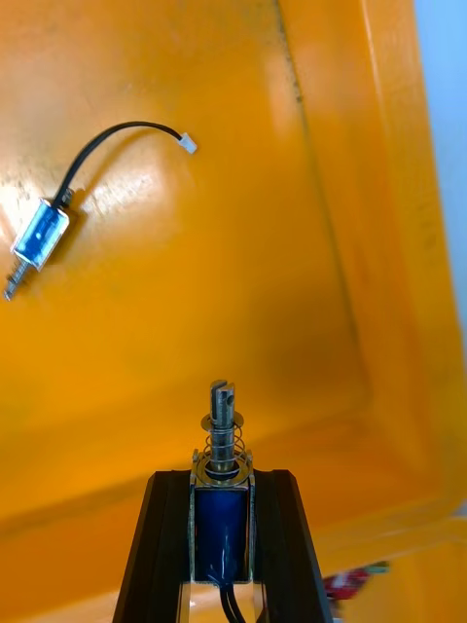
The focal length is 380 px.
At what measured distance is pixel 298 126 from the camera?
0.586 feet

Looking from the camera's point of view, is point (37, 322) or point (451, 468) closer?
point (451, 468)

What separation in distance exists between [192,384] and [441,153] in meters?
0.18

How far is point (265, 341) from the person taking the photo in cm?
21.2

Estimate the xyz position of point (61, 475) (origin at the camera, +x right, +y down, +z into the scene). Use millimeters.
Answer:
(-99, 106, 231)

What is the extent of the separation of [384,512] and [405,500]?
11 millimetres

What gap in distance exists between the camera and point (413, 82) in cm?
11.6

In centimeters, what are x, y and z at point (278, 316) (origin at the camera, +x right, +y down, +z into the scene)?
(3.0, 0.8, 20.8)

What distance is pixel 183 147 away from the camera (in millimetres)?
178

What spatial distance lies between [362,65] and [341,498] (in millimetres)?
180

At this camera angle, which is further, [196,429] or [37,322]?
[196,429]

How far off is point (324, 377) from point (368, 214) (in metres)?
0.10

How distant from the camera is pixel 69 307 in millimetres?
199

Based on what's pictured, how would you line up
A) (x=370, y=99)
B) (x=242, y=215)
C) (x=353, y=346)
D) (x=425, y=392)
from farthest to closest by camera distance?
(x=353, y=346) > (x=242, y=215) > (x=425, y=392) > (x=370, y=99)

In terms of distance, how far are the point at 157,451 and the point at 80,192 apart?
15.2 cm

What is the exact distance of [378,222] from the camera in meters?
0.14

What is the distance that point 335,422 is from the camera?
0.23 meters

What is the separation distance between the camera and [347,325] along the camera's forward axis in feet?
0.69

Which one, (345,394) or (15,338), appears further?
(345,394)

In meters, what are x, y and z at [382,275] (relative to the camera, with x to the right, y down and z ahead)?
(0.065, -0.011, 0.156)

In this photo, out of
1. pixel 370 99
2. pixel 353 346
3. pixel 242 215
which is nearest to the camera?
pixel 370 99

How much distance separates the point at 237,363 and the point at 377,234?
0.341ft

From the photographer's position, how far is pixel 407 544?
17.6 cm
